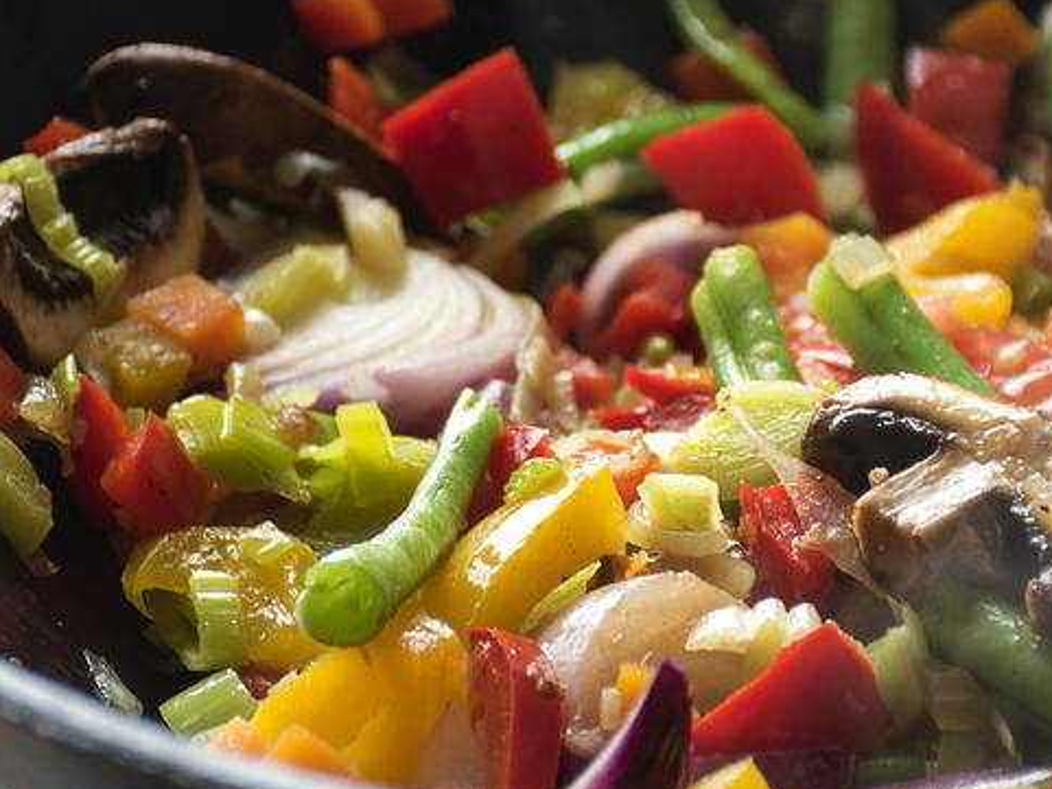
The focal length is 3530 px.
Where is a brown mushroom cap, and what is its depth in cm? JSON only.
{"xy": [246, 125], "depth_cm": 47.8}
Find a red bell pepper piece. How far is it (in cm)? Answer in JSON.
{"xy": [801, 700], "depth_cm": 37.7}
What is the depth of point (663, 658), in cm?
38.5
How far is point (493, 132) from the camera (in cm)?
50.3
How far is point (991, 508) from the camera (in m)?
0.387
